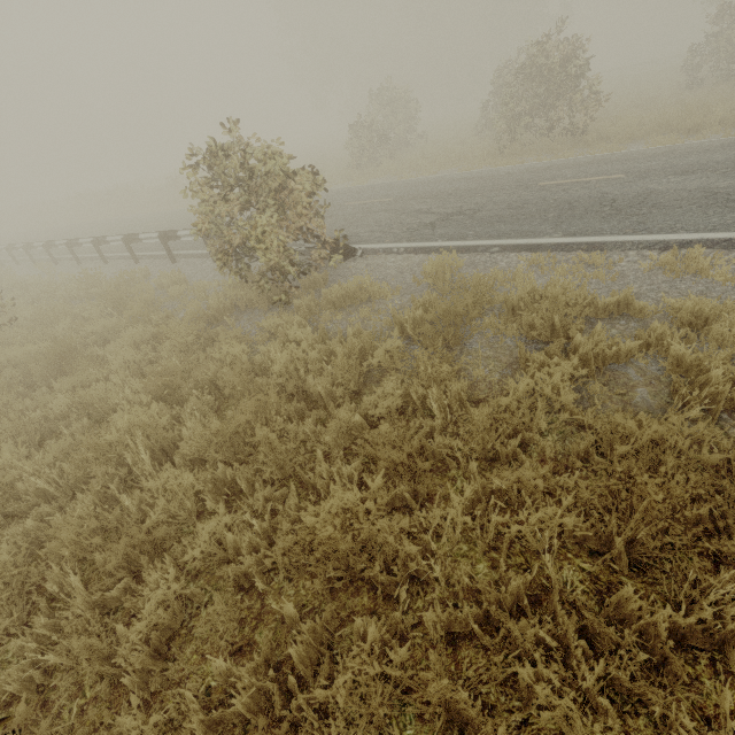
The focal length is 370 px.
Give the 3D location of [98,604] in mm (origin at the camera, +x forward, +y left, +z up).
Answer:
(2902, 2127, -1873)

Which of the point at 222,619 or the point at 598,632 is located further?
the point at 222,619

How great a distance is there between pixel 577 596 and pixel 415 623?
3.41 ft

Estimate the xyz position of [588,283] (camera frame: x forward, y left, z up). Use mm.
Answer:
(5285, -3179, 1214)

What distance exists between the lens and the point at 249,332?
577 centimetres

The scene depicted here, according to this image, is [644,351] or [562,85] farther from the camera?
[562,85]

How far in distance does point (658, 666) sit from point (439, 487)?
165 centimetres

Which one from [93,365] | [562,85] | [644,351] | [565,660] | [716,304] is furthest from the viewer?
[562,85]

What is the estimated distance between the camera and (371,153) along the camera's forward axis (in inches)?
777

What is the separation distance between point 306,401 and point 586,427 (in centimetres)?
309

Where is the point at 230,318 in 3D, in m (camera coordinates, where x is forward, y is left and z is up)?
(6.91, 2.58, 0.92)

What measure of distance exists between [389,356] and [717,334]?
136 inches

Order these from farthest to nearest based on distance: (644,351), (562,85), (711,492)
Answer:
(562,85) → (644,351) → (711,492)

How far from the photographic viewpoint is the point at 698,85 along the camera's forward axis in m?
17.5

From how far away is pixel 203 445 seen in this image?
3939 mm

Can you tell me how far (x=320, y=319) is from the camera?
609 centimetres

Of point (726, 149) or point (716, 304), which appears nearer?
point (716, 304)

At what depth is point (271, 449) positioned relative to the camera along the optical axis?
3596 millimetres

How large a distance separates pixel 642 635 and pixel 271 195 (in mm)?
6709
